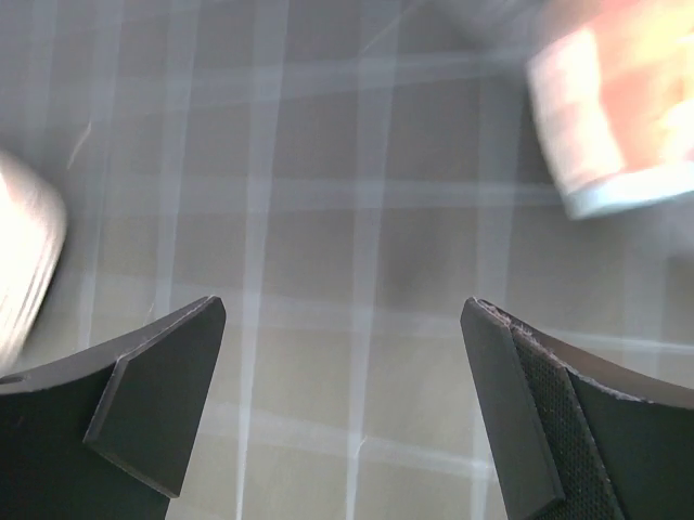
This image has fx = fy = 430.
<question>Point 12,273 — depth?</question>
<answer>17.3 in.</answer>
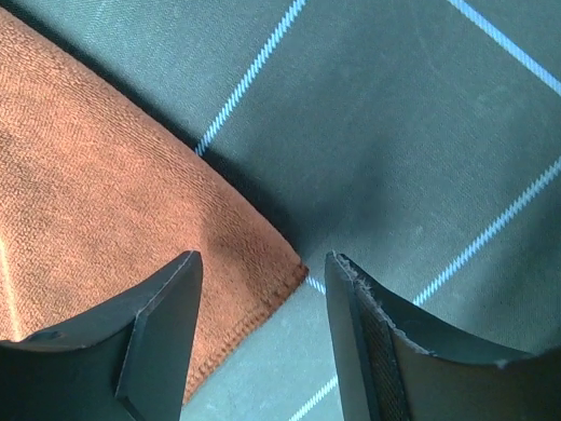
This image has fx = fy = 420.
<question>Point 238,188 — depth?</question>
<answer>6.3 in.</answer>
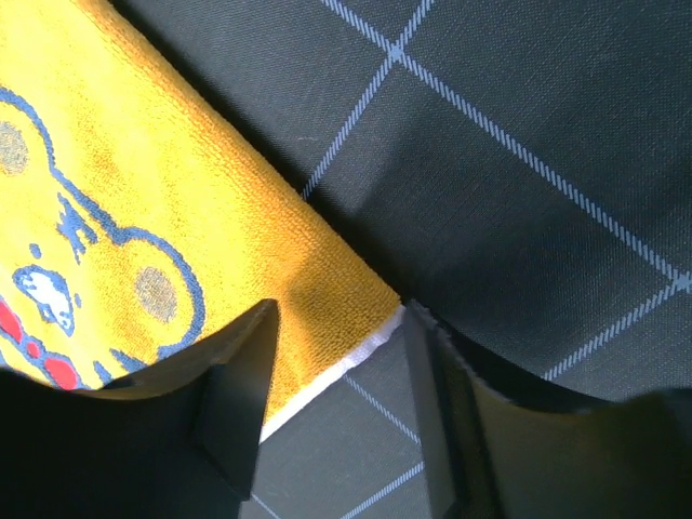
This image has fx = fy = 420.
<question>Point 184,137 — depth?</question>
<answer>6.0 in.</answer>
